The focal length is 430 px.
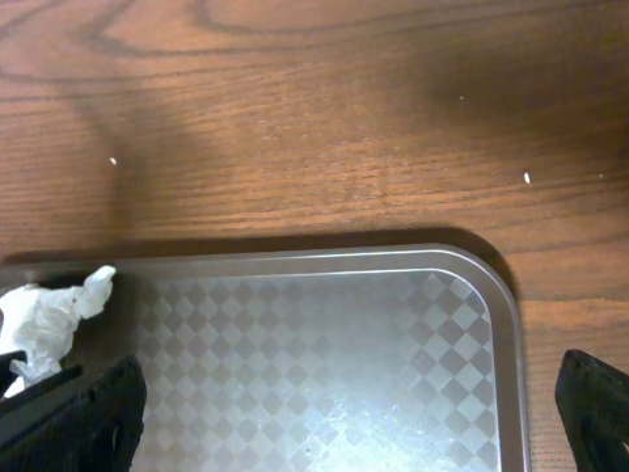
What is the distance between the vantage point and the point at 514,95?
253 millimetres

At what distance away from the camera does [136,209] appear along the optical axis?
1.059 feet

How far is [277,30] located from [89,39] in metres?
0.161

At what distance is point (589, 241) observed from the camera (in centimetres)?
23.5

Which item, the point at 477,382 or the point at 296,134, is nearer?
the point at 477,382

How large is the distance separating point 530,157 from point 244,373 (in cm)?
22.8

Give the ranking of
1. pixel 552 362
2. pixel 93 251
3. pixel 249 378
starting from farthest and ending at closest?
pixel 93 251 > pixel 249 378 > pixel 552 362

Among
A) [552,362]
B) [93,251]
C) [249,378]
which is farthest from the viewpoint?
[93,251]

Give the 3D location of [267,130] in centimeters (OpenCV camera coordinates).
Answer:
(-3.2, -7.3, 29.8)

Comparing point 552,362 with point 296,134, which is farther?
point 296,134

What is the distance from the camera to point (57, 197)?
345mm

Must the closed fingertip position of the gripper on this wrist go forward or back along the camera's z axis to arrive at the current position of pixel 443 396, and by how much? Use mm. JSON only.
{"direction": "forward", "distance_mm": 155}

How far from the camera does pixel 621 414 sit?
2.80 inches

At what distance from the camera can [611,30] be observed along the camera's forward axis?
9.47 inches

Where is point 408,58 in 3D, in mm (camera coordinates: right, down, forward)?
(62, -116, 274)

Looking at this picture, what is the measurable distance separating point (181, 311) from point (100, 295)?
2.35 inches

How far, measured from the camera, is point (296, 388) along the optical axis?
0.905 ft

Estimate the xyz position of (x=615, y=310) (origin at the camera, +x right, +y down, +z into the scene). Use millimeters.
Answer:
(170, 42, 228)

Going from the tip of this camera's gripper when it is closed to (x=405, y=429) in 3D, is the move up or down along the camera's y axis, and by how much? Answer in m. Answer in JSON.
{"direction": "down", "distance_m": 0.083}

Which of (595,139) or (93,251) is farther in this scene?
(93,251)

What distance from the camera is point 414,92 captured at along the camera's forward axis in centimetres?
27.1

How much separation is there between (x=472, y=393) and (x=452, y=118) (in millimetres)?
168

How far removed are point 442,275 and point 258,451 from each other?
165 millimetres

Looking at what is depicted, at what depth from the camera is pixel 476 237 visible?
253 mm

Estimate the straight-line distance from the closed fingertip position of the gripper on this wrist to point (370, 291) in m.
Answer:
0.175

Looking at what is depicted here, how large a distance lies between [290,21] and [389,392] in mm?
259

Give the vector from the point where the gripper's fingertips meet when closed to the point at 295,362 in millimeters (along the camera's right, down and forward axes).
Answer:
(-18, 48, 183)
